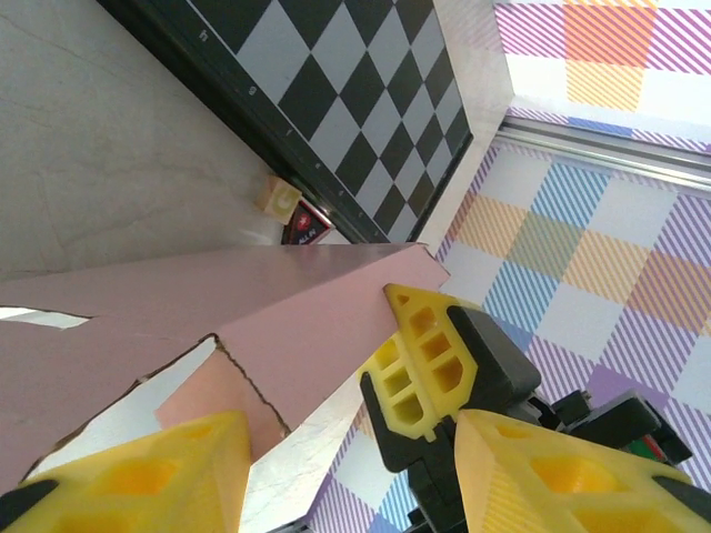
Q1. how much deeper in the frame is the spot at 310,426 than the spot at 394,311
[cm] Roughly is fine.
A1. ~38 centimetres.

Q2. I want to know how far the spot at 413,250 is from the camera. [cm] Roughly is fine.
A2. ~22 centimetres.

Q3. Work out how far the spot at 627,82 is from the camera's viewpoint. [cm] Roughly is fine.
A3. ~53 centimetres.

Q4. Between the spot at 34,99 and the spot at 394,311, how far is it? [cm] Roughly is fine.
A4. ~19 centimetres.

